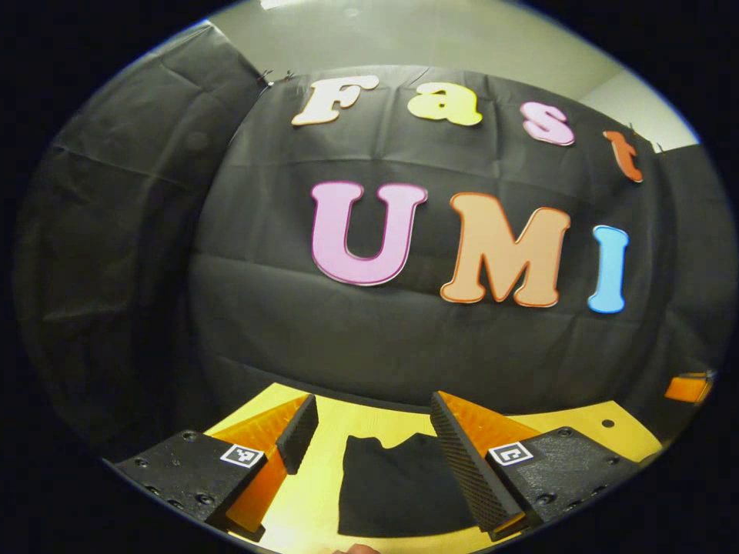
**Question:** Depth ordering question: pixel (463, 248) in front of the light wooden table located at (373, 422) relative to the camera?
**Answer:** no

**Question:** I need the actual distance from the light wooden table located at (373, 422) to pixel (312, 128), not the on-screen one. Give it in inches. No need to be exact.
**Answer:** 37

**Question:** How far from the camera would you say pixel (209, 123) is? Give it in inches. No need to be exact.
**Answer:** 21

